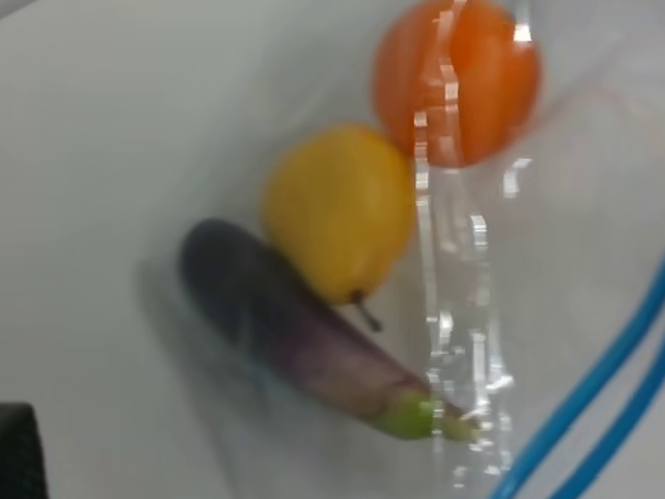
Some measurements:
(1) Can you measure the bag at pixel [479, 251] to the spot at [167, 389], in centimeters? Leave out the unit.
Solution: 16.1
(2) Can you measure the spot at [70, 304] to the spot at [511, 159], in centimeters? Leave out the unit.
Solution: 23.3
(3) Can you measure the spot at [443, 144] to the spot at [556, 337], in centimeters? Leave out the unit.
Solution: 11.1
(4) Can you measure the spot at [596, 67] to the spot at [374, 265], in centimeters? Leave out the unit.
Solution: 17.2
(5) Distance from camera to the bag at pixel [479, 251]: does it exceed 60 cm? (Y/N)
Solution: N
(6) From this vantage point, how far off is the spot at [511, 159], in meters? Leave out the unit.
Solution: 0.467
